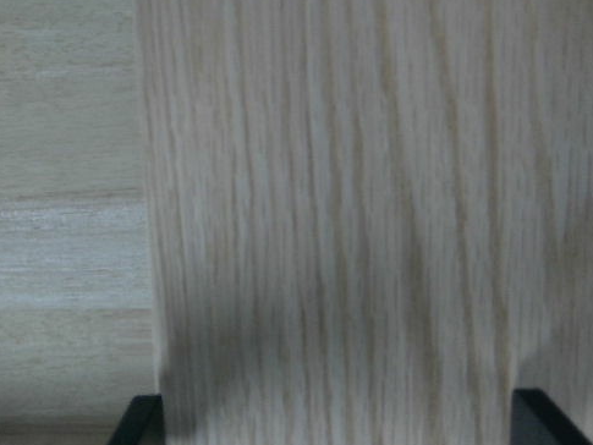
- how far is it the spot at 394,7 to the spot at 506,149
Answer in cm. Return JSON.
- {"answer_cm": 4.6}
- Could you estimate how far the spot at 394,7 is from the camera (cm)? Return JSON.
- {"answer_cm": 14.1}
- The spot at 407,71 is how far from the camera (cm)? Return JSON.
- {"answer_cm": 14.3}
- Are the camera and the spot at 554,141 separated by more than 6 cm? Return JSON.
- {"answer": true}
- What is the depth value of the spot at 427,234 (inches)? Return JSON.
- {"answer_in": 5.8}
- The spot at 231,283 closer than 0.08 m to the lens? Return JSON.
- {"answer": false}
